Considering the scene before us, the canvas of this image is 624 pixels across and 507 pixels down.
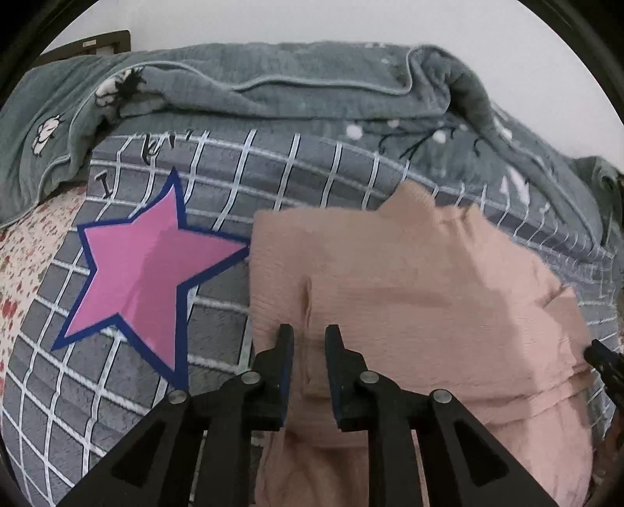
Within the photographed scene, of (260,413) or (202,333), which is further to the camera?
(202,333)

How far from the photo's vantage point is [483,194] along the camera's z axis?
9.44 inches

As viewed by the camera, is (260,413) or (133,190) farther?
(133,190)

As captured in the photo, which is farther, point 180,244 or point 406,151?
point 406,151

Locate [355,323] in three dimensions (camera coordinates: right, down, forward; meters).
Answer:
(0.026, 0.029, 0.130)

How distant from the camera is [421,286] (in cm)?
16.1

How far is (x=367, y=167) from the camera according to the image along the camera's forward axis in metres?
0.224

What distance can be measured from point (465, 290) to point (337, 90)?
243 mm

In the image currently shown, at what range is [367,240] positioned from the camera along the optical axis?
184 mm

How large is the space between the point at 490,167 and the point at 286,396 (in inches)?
13.79

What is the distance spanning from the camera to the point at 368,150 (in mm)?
237

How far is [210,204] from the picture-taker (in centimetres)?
19.0

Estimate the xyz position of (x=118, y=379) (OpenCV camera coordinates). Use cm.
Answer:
(-11.0, 6.3, 9.6)

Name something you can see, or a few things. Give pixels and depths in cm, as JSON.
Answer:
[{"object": "bed", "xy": [129, 410], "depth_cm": 8.6}]

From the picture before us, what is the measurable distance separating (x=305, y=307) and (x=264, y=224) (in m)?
0.066

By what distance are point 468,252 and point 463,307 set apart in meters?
0.080

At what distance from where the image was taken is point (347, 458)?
3.42 inches

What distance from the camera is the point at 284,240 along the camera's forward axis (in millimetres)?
156
